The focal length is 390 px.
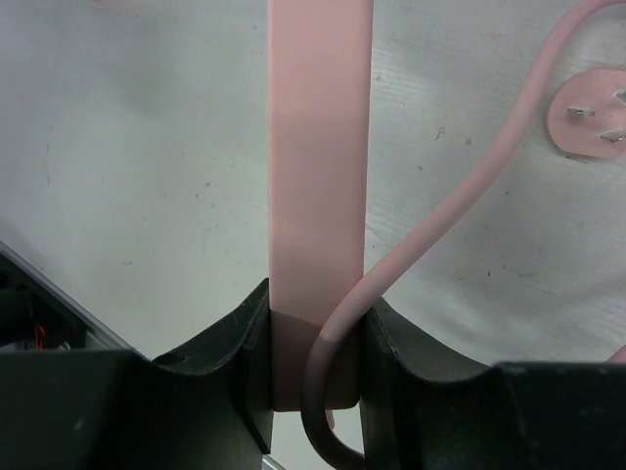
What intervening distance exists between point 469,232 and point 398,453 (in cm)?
14.7

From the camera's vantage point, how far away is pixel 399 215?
0.22m

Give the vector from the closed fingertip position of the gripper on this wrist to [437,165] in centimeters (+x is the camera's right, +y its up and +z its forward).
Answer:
(6.3, 5.8, 5.3)

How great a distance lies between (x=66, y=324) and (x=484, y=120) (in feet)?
1.46

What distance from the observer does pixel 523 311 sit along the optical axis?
0.633 feet

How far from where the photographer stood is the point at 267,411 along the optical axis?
11.6 cm

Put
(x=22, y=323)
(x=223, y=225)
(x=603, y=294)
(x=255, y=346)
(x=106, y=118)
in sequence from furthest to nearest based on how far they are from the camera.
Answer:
1. (x=22, y=323)
2. (x=106, y=118)
3. (x=223, y=225)
4. (x=603, y=294)
5. (x=255, y=346)

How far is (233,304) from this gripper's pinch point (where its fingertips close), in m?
0.16

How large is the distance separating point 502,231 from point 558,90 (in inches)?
2.68

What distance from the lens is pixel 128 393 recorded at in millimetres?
35

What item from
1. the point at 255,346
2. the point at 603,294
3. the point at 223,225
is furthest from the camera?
the point at 223,225

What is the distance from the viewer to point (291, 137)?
0.10 metres

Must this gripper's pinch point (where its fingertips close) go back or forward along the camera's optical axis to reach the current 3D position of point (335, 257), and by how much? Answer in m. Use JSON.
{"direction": "back", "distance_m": 0.044}

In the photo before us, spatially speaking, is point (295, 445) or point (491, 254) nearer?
point (491, 254)

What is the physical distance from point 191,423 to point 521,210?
18.1cm

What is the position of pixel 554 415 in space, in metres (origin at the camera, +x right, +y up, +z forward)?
(0.021, -0.016, 0.035)

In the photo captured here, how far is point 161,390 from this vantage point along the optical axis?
0.04 m

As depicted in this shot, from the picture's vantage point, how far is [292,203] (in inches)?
4.05

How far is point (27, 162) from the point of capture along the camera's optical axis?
0.41 m

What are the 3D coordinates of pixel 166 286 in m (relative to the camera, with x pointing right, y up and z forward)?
(-0.133, -0.039, 0.331)

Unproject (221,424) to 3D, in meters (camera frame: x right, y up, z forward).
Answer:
(-0.015, -0.027, 0.057)

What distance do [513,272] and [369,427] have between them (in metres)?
0.12

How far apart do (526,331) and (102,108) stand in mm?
367

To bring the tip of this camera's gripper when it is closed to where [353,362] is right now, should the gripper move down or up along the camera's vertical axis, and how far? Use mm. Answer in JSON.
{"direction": "down", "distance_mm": 18}

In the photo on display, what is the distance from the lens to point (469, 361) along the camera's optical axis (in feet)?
0.26

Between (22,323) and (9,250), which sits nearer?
(22,323)

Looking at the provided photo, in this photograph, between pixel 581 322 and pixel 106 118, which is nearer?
pixel 581 322
